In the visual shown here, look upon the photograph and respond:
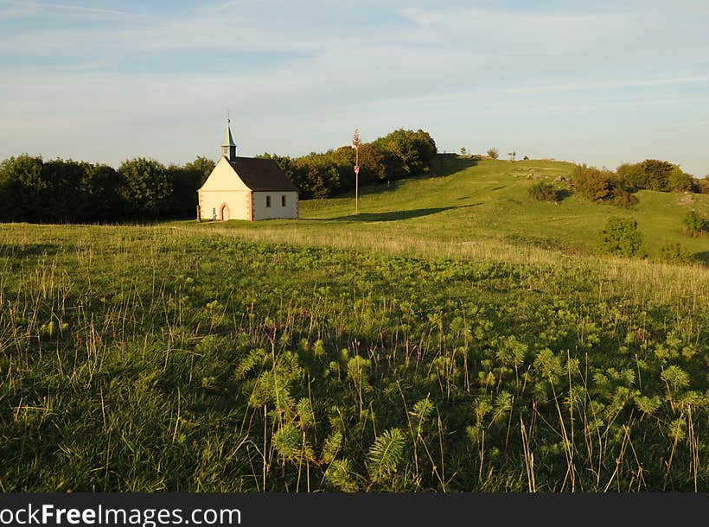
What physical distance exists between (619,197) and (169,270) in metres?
57.3

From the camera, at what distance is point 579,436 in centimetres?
512

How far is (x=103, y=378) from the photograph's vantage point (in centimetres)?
540

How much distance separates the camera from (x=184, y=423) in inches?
181

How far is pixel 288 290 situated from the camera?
34.5 feet

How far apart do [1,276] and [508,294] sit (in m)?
11.6

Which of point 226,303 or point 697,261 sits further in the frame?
point 697,261

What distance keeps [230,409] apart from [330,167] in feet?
231

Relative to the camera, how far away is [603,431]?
17.1ft

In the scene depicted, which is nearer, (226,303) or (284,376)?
(284,376)

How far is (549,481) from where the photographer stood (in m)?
4.33

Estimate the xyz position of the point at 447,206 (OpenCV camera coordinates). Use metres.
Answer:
(11.76, -7.17, 60.84)

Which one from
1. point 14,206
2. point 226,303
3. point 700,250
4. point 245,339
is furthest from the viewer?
point 14,206

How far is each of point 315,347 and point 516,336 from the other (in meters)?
3.74

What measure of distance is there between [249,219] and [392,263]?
121 ft

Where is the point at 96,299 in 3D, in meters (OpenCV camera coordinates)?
(-4.75, 0.66, 8.71)

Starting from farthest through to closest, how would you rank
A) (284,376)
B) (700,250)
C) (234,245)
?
(700,250)
(234,245)
(284,376)

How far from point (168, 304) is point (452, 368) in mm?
5202

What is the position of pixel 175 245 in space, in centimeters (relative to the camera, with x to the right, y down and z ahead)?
(-641, -64, 1706)

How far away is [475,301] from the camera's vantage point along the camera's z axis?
1090 cm

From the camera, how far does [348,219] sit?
172 feet

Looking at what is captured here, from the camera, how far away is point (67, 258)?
12891mm

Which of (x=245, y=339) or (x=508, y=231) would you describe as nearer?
(x=245, y=339)
